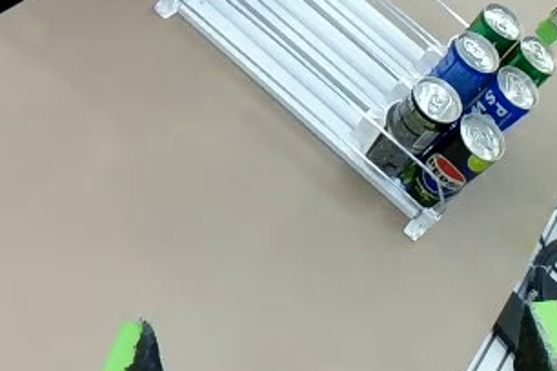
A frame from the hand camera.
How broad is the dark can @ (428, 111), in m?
About 0.053 metres

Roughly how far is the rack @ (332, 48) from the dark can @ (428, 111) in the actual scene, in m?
About 0.200 metres

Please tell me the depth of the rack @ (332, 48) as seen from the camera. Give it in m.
About 0.767 metres

